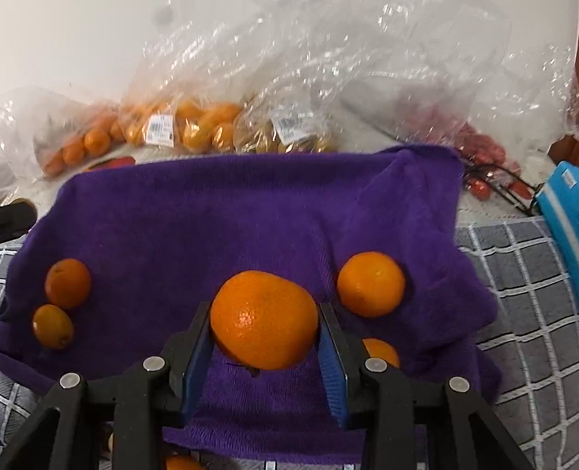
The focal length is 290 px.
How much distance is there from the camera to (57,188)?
0.287m

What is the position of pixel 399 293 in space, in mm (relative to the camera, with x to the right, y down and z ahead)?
(64, 34, 156)

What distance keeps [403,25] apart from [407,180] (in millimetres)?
131

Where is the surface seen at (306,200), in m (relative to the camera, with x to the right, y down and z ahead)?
(0.014, -0.028, 0.235)

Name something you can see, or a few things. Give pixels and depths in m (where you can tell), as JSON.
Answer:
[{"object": "grey checked bedcover", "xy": [539, 368]}, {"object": "purple towel", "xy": [260, 219], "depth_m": 0.226}]

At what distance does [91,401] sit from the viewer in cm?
5.5

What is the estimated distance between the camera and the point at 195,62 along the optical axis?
0.273 m

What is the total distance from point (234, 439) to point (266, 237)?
5.66 inches

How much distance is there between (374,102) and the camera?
0.763ft

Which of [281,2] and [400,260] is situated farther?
[281,2]

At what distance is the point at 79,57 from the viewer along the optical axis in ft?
0.970

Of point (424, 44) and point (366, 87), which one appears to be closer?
point (424, 44)

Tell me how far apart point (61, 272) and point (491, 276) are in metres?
0.327

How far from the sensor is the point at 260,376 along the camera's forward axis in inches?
5.79

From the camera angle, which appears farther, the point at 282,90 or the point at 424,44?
the point at 282,90

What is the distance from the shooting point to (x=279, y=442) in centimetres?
9.9

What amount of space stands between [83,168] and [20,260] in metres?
0.192

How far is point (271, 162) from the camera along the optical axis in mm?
233
